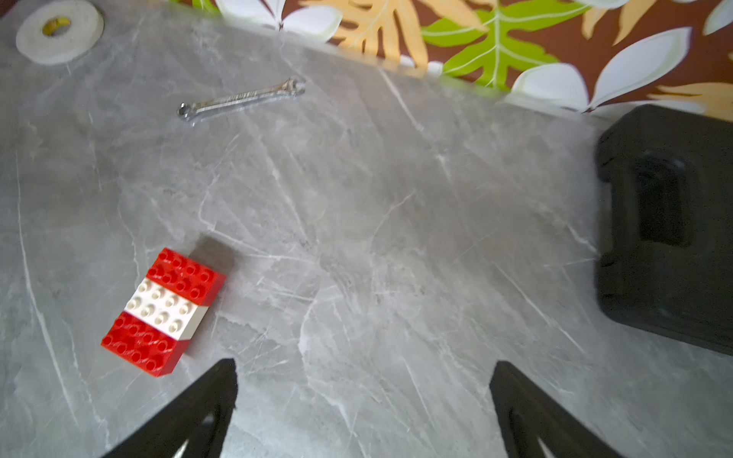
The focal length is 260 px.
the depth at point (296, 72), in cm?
About 39.0 centimeters.
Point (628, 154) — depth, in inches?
Approximately 11.5 inches.
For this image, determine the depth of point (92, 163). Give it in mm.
Approximately 340 millimeters.
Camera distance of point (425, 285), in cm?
29.4 centimeters, roughly.
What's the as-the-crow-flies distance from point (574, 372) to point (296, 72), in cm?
Somewhere around 50.0 centimeters.
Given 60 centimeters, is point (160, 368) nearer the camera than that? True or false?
True
